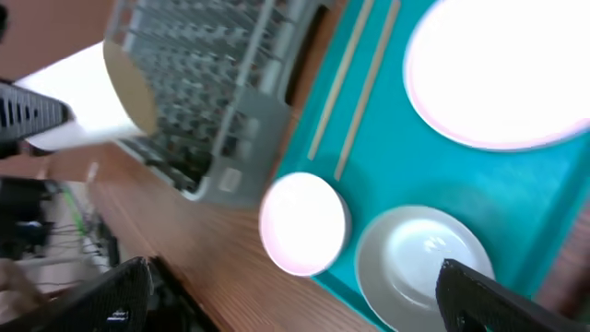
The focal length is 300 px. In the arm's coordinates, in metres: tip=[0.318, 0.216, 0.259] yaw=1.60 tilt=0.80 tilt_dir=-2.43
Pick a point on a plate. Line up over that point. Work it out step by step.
Plate: pixel (415, 236)
Spot straight below the gripper: (430, 234)
Error right in the picture ≈ -0.015 m
Error up in the picture ≈ -0.003 m
Picture right, in the arm's axes = (cos(yaw), sin(yaw)) = (cos(1.60), sin(1.60)) = (-0.029, 1.000)
Picture up, in the arm's axes = (-sin(yaw), cos(yaw)) = (-1.000, -0.029)
Move = error right × picture right + error up × picture up = -0.015 × (-0.029, 1.000) + (-0.003) × (-1.000, -0.029) = (0.003, -0.015) m
New position = tip + move = (0.318, 0.216) + (0.003, -0.015) = (0.321, 0.201) m
Distance to move = √(0.003² + (-0.015)²) = 0.015 m
Lined up before moving (within 0.02 m)? 0.015 < 0.02, so yes
